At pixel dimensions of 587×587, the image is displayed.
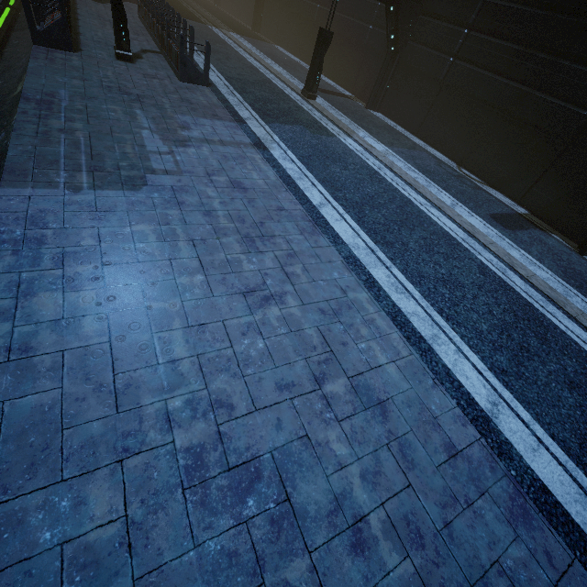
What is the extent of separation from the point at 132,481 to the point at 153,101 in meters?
9.50

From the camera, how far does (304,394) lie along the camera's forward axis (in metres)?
3.41

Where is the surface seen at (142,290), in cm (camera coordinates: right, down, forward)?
(-195, -4, 379)

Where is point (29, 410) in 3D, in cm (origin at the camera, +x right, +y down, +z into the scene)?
(-233, 103, 259)

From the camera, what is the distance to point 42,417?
2578 millimetres

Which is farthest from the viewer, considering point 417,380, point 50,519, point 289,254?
point 289,254

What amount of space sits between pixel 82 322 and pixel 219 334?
4.92ft

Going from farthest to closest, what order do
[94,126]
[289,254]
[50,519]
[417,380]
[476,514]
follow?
1. [94,126]
2. [289,254]
3. [417,380]
4. [476,514]
5. [50,519]

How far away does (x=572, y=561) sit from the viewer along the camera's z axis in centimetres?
296

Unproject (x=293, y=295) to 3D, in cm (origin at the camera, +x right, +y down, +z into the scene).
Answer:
(1, 4, 448)

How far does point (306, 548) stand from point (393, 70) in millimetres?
18635

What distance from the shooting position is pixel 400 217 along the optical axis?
294 inches

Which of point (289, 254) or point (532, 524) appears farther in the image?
point (289, 254)

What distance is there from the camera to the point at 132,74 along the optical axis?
30.7ft

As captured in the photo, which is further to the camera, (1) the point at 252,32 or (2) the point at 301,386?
(1) the point at 252,32

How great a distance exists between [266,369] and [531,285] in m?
6.94

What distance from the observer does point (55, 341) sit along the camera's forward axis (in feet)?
10.0

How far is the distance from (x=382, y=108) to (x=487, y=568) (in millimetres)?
18578

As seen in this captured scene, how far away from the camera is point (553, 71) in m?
9.69

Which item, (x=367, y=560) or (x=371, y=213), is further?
(x=371, y=213)

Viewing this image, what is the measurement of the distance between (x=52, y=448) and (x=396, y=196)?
8725 millimetres

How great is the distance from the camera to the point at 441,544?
2748 mm

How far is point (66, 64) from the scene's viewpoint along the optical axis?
27.6ft
